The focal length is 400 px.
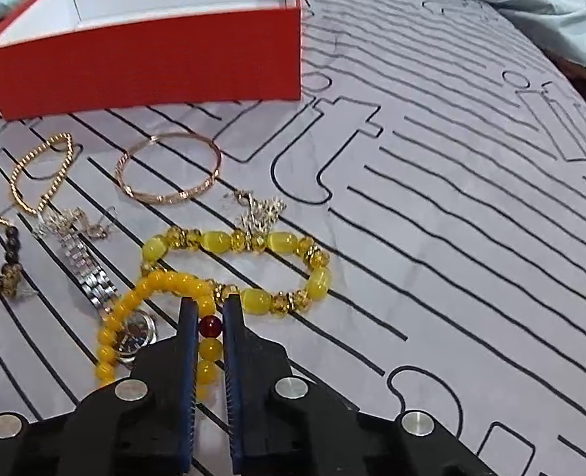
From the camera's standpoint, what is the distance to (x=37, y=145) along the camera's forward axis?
23.2cm

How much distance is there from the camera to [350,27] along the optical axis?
32.1 centimetres

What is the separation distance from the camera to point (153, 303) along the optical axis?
6.86 inches

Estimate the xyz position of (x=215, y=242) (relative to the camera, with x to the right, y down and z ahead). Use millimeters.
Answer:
(-36, 2, 190)

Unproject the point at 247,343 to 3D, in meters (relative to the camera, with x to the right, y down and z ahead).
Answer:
(-0.010, 0.024, 0.091)

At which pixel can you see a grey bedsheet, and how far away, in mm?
(472, 229), 202 mm

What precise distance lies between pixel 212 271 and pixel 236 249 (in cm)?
1.6

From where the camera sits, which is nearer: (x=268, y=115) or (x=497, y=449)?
(x=497, y=449)

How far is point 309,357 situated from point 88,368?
95mm

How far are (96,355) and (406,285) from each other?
0.468 feet

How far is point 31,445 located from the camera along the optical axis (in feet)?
0.176

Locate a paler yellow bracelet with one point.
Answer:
[275, 249]

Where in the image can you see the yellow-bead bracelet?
[144,295]

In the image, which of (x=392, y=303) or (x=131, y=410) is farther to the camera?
(x=392, y=303)

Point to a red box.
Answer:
(144, 65)

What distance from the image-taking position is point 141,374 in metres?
0.078

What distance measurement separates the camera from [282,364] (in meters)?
0.085

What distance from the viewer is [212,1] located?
355 mm

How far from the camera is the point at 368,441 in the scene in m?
0.067

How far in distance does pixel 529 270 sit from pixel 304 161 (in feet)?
0.455

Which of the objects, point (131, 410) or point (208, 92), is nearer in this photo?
point (131, 410)
